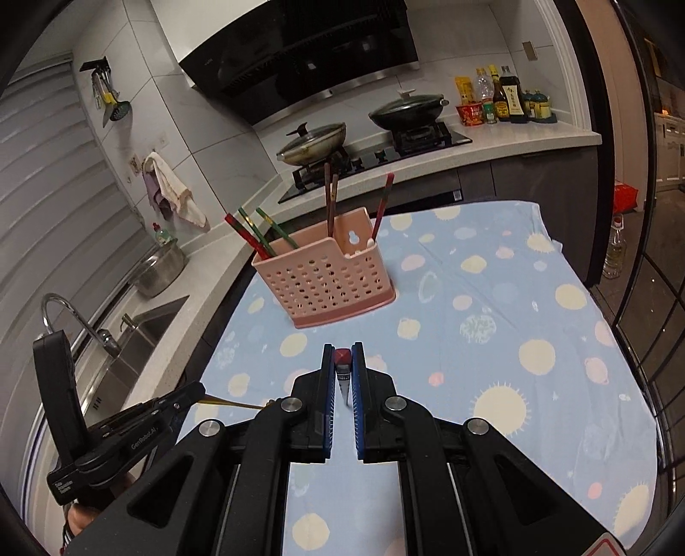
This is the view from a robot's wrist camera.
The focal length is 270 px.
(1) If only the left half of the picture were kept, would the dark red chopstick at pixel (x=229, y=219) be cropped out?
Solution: no
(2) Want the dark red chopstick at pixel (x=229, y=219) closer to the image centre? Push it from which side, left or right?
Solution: left
